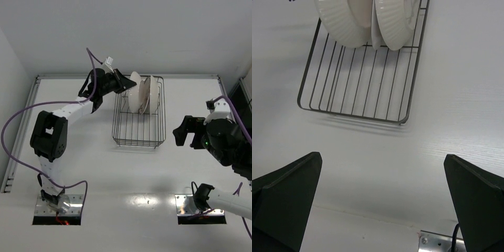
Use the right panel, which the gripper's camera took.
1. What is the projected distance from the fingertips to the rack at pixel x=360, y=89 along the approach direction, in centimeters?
34.8
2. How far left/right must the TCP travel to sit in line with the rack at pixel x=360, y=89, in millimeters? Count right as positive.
-56
